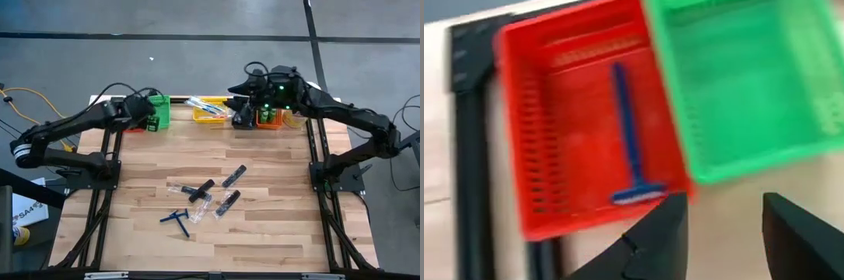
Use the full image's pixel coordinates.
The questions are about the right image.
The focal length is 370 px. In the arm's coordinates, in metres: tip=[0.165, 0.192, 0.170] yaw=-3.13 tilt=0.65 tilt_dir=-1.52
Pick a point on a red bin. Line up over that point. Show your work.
Red bin: pixel (569, 123)
Spot straight below the gripper: (712, 243)
Error right in the image: about -0.114 m
Error up in the image: about 0.094 m
Image right, in the arm's axes = (cos(yaw), sin(yaw)) = (cos(-3.13), sin(-3.13)) = (-1.000, -0.012)
Image up, in the arm's axes = (-sin(yaw), cos(yaw)) = (0.012, -1.000)
Move = error right * image right + error up * image up = -0.114 * (-1.000, -0.012) + 0.094 * (0.012, -1.000) = (0.115, -0.093) m
Target = tip + move = (0.165, 0.192) + (0.115, -0.093) = (0.280, 0.099) m
Length of the move = sqrt(0.115^2 + (-0.093)^2) = 0.148 m
Lined up already (within 0.02 m)? 0.148 >= 0.02, so no
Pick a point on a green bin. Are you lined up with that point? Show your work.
Green bin: pixel (760, 67)
Spot straight below the gripper: (712, 243)
Error right in the image: about 0.041 m
Error up in the image: about 0.133 m
Image right, in the arm's axes = (cos(yaw), sin(yaw)) = (cos(-3.13), sin(-3.13)) = (-1.000, -0.012)
Image up, in the arm's axes = (-sin(yaw), cos(yaw)) = (0.012, -1.000)
Move = error right * image right + error up * image up = 0.041 * (-1.000, -0.012) + 0.133 * (0.012, -1.000) = (-0.039, -0.133) m
Target = tip + move = (0.165, 0.192) + (-0.039, -0.133) = (0.126, 0.059) m
Length of the move = sqrt((-0.039)^2 + (-0.133)^2) = 0.139 m
Lined up (within 0.02 m)? 0.139 >= 0.02, so no
